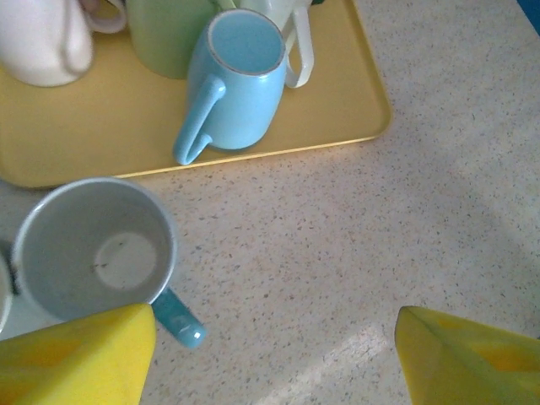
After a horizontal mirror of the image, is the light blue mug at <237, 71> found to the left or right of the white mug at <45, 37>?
left
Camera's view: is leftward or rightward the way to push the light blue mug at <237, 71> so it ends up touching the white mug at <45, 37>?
leftward
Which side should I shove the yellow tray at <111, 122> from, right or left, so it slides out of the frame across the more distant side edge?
left
